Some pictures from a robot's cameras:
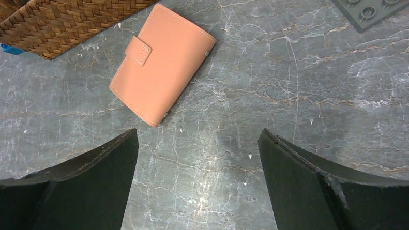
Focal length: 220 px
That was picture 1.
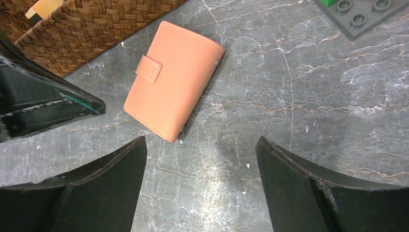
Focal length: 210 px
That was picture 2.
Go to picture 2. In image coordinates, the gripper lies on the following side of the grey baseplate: left.
